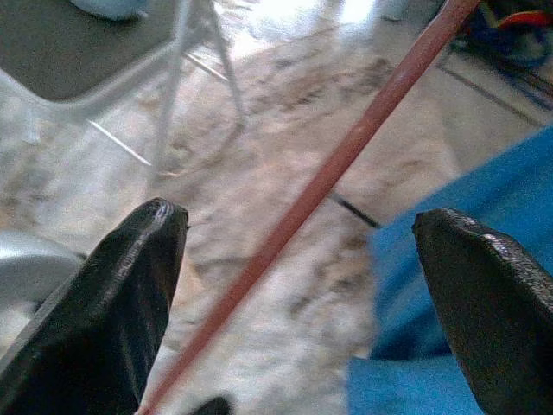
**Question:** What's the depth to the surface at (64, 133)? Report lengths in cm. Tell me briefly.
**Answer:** Seen from the camera, the surface at (64, 133) lies at a depth of 96.6 cm.

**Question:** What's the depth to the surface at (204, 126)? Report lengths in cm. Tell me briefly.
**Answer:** Seen from the camera, the surface at (204, 126) lies at a depth of 100.9 cm.

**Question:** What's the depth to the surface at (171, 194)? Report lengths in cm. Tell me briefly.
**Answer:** Seen from the camera, the surface at (171, 194) lies at a depth of 92.1 cm.

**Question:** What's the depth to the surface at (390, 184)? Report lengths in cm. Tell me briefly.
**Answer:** Seen from the camera, the surface at (390, 184) lies at a depth of 97.6 cm.

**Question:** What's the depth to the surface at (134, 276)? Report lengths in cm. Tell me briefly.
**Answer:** Seen from the camera, the surface at (134, 276) lies at a depth of 6.6 cm.

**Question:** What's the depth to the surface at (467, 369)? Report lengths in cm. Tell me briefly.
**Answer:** Seen from the camera, the surface at (467, 369) lies at a depth of 7.9 cm.

